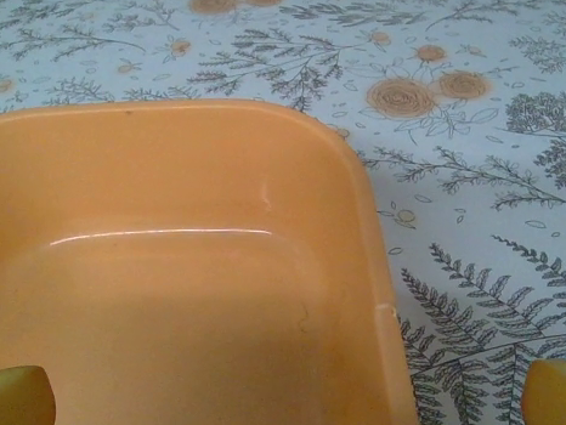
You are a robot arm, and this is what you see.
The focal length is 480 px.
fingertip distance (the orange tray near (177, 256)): 123 mm
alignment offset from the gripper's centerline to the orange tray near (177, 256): 46 mm left and 35 mm down
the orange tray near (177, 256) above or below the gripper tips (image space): above
